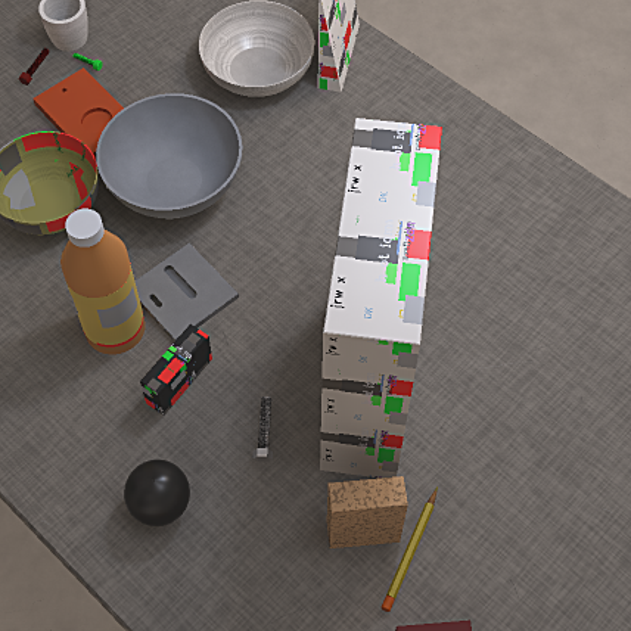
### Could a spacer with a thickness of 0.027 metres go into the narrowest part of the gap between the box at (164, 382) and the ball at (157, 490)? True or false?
true

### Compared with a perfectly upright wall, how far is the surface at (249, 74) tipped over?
90 degrees

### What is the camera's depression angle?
61 degrees

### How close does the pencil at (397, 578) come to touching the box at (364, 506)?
0.007 metres

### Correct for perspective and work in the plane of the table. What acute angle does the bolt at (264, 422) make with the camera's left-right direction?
88 degrees

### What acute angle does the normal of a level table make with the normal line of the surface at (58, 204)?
0 degrees

